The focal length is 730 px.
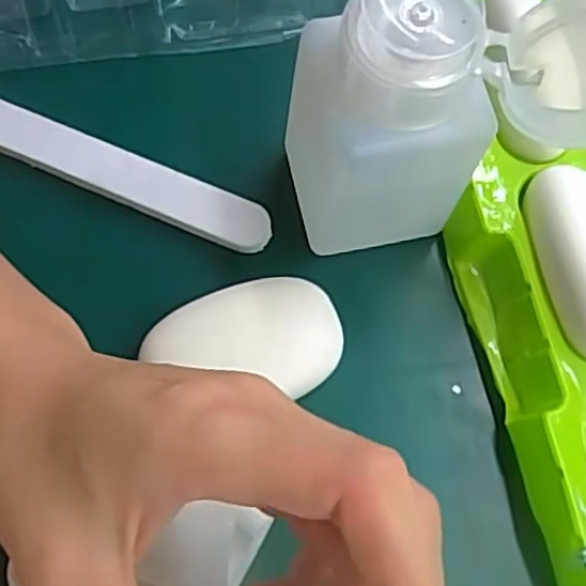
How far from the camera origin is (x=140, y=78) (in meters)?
0.303

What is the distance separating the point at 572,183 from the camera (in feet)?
0.833

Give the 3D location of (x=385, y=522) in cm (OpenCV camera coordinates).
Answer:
(1.6, 4.0, 13.0)

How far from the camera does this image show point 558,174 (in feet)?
0.842

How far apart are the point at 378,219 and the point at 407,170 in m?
0.037

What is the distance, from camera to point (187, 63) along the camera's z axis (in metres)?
0.298

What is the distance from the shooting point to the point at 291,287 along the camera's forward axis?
254 mm

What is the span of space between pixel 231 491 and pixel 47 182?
187 millimetres

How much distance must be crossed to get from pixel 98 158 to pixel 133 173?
0.050ft

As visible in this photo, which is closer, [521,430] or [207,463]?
[207,463]

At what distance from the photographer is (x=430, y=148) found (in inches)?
8.17

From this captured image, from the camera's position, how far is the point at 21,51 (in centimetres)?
28.7

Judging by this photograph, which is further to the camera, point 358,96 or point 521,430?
point 521,430

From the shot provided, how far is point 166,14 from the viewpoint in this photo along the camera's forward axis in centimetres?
28.7

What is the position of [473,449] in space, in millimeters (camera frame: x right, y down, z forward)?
(62, 54, 259)

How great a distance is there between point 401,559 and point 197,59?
22.9cm

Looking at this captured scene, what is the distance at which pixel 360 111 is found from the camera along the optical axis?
20.2 centimetres

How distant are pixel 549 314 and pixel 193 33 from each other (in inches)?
6.98

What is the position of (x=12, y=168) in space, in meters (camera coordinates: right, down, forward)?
(-0.113, -0.050, 0.289)

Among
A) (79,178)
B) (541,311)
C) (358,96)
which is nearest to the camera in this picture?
(358,96)

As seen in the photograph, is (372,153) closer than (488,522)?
Yes

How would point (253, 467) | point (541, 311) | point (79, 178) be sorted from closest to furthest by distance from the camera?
1. point (253, 467)
2. point (541, 311)
3. point (79, 178)

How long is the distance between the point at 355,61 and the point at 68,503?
12.8 centimetres
